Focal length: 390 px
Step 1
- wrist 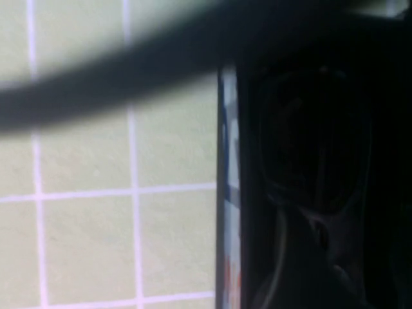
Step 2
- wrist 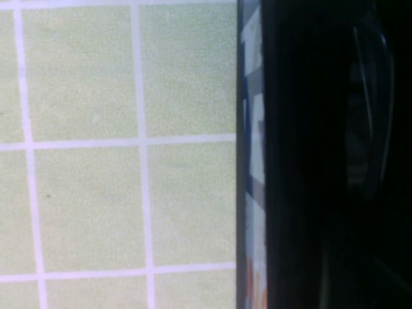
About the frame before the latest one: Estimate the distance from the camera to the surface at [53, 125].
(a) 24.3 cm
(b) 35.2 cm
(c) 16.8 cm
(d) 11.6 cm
(c) 16.8 cm

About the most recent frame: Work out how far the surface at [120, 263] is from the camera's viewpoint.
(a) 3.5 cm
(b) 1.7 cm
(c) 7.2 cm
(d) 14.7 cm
(d) 14.7 cm

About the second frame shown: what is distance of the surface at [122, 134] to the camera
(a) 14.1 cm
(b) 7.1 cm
(a) 14.1 cm

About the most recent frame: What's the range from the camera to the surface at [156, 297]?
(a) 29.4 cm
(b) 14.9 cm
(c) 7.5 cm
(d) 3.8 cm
(b) 14.9 cm

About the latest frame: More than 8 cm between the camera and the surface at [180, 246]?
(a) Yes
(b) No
(a) Yes

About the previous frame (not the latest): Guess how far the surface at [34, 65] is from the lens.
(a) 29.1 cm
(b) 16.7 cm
(b) 16.7 cm

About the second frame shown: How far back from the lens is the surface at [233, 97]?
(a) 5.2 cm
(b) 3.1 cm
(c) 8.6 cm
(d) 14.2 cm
(d) 14.2 cm

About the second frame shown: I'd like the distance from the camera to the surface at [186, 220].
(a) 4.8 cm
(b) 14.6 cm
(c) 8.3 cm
(b) 14.6 cm

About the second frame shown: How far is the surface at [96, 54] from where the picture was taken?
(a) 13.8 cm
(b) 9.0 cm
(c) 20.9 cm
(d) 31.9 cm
(a) 13.8 cm

